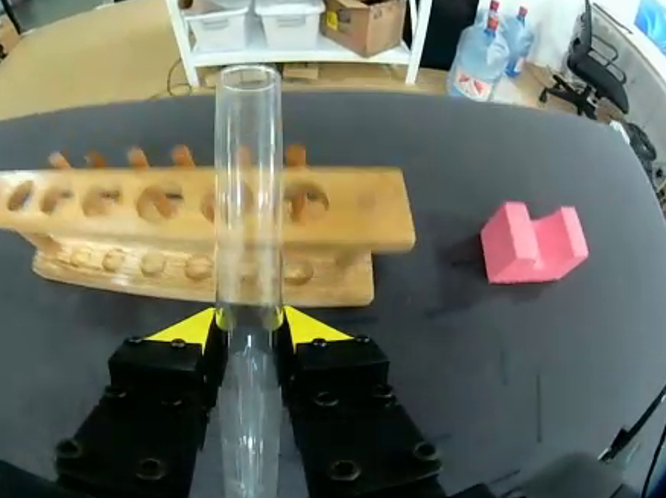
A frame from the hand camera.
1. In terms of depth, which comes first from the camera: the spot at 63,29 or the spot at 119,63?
The spot at 119,63
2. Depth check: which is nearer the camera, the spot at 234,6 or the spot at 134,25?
The spot at 234,6
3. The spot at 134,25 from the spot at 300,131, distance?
2633 millimeters
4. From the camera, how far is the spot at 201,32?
1115 millimeters
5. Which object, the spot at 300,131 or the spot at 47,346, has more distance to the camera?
The spot at 300,131
